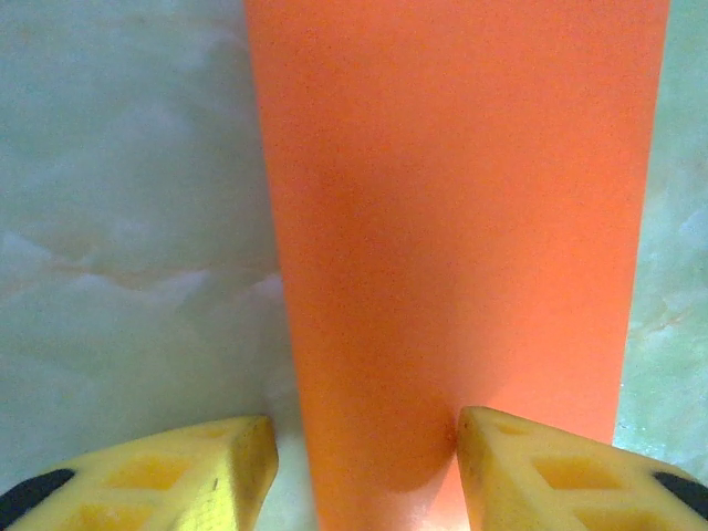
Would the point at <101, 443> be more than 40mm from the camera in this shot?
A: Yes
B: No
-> A
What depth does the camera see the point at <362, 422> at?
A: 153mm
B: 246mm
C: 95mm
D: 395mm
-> C
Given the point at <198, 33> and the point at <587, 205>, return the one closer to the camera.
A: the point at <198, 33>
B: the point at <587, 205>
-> A
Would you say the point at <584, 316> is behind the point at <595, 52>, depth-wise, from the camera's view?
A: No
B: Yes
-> B
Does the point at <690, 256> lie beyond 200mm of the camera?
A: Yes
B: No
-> B
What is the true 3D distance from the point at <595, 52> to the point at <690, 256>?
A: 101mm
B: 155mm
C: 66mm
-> C
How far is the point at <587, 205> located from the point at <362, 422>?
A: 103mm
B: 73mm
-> B
